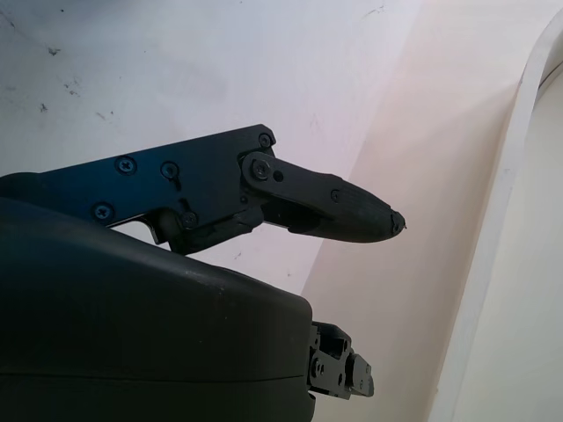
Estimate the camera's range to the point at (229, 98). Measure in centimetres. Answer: approx. 30.5 cm
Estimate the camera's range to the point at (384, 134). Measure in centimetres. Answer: approx. 62.7 cm
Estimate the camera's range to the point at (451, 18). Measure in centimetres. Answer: approx. 64.8 cm
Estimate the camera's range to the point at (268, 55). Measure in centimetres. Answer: approx. 34.0 cm
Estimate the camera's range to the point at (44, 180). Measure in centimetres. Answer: approx. 6.4 cm
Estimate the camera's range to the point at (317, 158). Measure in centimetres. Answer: approx. 47.3 cm
